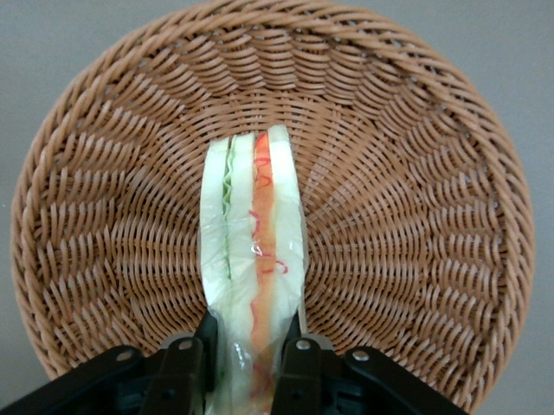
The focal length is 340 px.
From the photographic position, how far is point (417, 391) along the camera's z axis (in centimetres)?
9.3

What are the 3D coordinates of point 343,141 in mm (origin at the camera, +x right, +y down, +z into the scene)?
(41, -46, 216)

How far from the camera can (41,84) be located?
22.8cm

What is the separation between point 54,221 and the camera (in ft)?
0.65

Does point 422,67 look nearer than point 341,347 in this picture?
Yes

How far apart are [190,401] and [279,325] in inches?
2.19

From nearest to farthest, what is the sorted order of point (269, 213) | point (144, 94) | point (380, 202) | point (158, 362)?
point (158, 362) < point (269, 213) < point (144, 94) < point (380, 202)

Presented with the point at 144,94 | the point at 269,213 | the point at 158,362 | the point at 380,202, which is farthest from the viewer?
the point at 380,202

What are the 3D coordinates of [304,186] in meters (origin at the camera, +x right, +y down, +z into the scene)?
(0.016, -0.017, 0.220)

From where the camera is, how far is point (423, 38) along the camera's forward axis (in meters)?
0.22

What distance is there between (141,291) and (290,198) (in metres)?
0.14

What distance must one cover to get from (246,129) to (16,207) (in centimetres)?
13.8

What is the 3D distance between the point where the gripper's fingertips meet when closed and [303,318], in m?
0.02

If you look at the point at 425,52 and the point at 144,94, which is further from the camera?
the point at 144,94

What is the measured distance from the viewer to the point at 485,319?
0.20 metres

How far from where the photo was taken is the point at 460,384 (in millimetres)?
199

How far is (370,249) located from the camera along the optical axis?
0.22 meters

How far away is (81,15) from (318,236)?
215mm

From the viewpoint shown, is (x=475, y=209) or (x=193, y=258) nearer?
(x=475, y=209)

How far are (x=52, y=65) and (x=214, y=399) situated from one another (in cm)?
23.6

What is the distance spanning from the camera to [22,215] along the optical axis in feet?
0.61

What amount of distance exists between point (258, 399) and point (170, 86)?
16.8cm

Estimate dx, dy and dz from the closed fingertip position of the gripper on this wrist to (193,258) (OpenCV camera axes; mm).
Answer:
(-47, -20, 67)

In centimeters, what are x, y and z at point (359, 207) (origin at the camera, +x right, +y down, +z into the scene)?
(5.3, -0.3, 22.0)

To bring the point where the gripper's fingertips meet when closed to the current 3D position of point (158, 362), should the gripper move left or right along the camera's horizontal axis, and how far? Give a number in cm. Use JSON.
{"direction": "left", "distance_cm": 2.9}

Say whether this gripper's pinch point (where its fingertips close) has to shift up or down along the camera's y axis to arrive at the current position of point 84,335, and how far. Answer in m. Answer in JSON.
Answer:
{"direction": "down", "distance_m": 0.027}

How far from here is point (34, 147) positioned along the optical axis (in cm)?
17.9
